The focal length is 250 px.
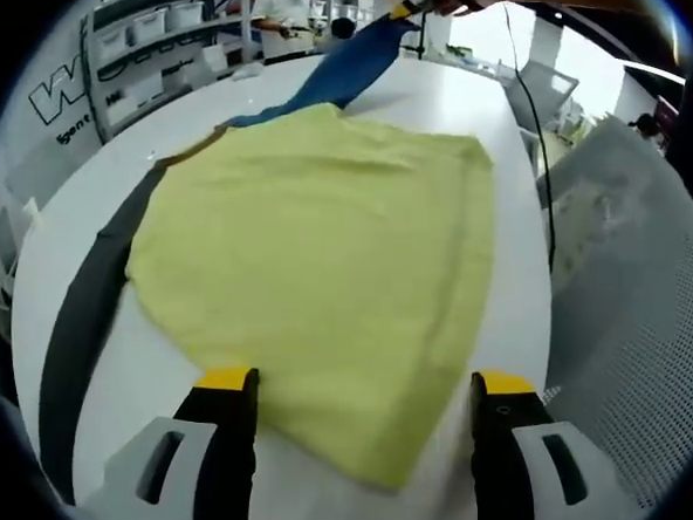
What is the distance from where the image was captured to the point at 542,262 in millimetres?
168

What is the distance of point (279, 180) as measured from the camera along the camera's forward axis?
21.9 centimetres

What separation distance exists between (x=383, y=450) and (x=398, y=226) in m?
0.148

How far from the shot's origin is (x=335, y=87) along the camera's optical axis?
1.107ft

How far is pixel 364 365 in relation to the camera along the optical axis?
11.9cm

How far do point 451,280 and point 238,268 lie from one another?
0.465 feet

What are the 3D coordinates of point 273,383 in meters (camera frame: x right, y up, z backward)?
(-0.038, -0.063, -0.113)

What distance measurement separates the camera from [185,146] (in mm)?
309

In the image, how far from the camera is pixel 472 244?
17.4 centimetres

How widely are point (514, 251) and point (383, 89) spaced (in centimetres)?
51.5

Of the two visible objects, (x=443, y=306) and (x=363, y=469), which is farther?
(x=443, y=306)

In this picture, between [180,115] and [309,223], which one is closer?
[309,223]

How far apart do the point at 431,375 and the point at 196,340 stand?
0.136m

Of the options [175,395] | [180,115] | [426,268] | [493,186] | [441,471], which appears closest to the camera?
[441,471]

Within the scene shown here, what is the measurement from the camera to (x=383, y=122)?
33.3 cm

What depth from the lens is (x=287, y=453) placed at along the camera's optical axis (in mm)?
92

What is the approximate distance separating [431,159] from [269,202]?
18.0 centimetres

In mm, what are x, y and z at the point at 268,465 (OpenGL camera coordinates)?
(-41, -101, -87)

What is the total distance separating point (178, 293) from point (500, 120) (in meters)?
0.653

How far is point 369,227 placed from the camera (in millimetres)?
181

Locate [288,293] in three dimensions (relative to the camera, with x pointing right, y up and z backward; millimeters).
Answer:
(-35, -20, -146)

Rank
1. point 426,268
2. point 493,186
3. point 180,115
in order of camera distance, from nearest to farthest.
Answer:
1. point 426,268
2. point 493,186
3. point 180,115
